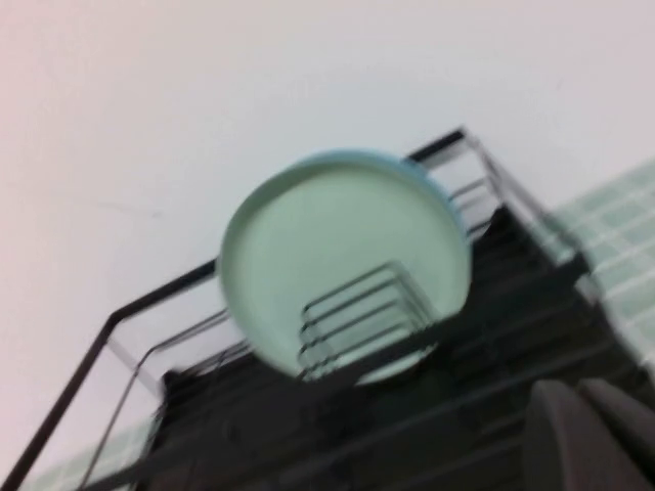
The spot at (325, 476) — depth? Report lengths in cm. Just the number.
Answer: 42.7
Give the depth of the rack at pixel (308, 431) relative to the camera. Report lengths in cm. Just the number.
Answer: 47.6
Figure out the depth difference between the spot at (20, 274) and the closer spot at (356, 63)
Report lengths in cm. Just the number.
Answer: 9.5
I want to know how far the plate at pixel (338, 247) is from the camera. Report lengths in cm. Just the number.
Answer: 48.8
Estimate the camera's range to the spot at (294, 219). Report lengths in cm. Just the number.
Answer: 48.6
